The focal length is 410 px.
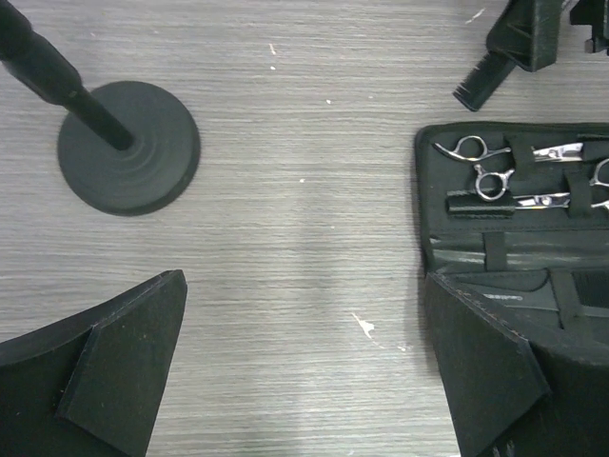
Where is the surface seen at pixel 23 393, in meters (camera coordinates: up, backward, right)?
(-0.026, -0.066, -0.045)

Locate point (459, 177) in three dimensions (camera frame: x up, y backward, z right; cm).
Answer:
(4.2, -33.6, 12.8)

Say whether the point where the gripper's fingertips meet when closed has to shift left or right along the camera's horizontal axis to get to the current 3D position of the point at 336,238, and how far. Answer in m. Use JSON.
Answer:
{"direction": "right", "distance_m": 0.027}

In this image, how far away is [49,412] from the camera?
7.3 cm

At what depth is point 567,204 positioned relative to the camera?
1.094 ft

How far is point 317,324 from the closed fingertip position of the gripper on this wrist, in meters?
0.183

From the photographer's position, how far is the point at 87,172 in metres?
0.317

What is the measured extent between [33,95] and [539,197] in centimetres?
42.4

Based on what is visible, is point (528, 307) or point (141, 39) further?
point (141, 39)

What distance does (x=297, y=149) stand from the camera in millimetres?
342

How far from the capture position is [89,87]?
13.47 inches

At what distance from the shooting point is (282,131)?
34.3 centimetres

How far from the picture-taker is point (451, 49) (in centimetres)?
36.0

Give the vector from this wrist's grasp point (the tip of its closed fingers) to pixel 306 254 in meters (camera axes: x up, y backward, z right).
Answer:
(-0.002, -0.181, 0.003)

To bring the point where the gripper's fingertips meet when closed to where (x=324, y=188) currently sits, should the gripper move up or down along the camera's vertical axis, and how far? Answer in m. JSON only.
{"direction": "up", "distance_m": 0.052}

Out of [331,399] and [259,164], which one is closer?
[331,399]

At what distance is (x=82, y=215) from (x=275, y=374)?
197 millimetres

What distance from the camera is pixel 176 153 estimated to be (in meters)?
0.323

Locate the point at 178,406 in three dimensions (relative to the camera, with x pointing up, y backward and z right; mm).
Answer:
(-134, -310, -95)

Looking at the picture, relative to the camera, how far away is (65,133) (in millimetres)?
322

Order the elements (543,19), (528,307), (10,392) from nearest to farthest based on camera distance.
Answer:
(10,392) < (543,19) < (528,307)

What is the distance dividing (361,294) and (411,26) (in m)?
0.240

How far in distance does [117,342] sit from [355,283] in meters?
0.246

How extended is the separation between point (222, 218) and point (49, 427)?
0.263 metres

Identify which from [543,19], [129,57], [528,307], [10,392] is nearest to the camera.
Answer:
[10,392]

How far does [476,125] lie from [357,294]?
0.172m

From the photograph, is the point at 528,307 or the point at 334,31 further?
the point at 334,31
